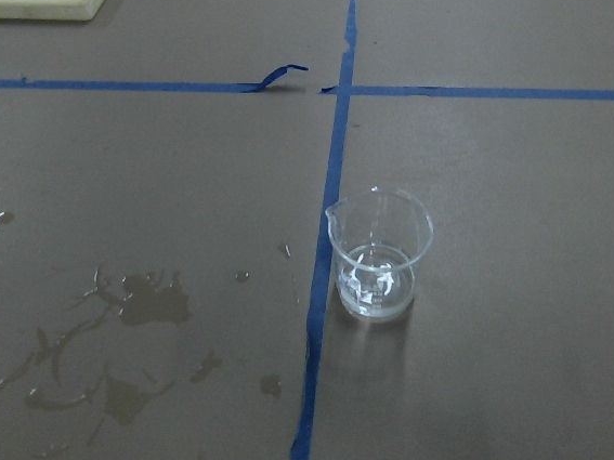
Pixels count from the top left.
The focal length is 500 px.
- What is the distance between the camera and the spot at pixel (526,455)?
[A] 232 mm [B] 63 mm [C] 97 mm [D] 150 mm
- A
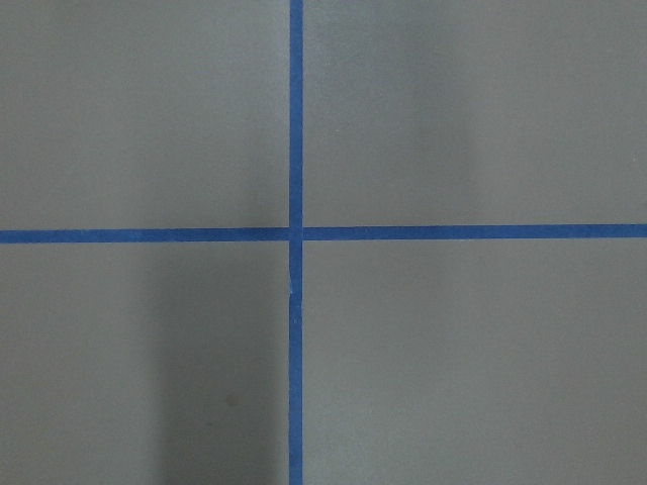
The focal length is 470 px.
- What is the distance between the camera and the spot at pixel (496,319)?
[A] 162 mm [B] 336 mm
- B
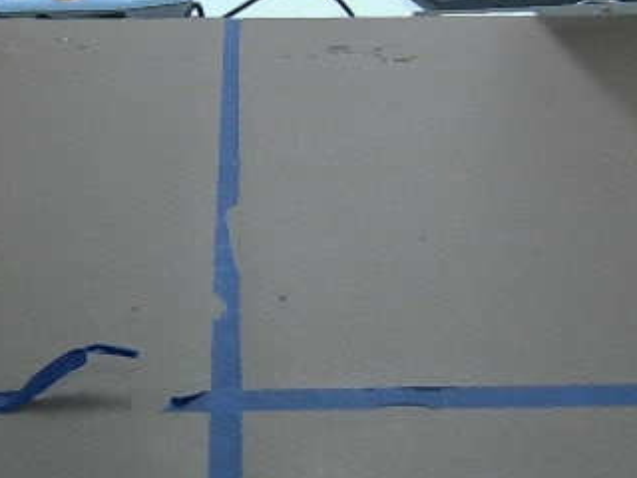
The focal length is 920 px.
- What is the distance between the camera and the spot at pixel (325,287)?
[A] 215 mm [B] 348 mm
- B
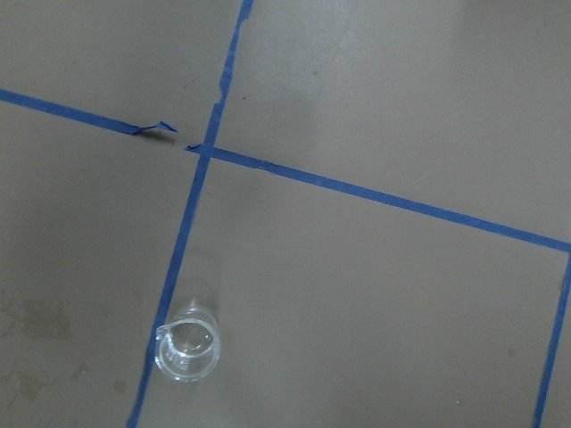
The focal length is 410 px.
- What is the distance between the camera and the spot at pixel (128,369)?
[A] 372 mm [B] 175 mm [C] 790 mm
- A
